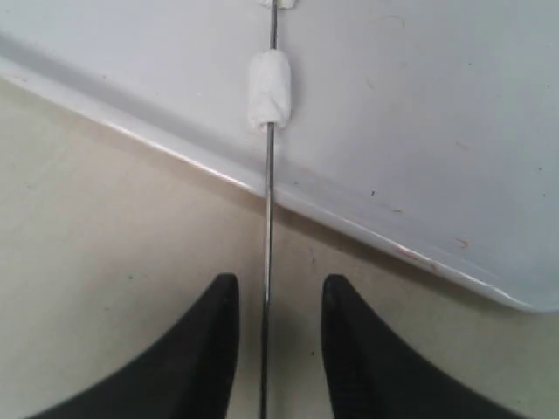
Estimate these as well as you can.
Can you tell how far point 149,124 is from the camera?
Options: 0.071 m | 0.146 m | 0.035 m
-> 0.146 m
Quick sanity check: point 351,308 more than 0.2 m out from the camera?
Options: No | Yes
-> No
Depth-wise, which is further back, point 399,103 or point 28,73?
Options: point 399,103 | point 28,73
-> point 399,103
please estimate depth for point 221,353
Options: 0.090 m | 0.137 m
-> 0.090 m
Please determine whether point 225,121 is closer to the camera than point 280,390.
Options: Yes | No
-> No
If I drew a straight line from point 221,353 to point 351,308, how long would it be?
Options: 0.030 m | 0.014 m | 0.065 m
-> 0.030 m
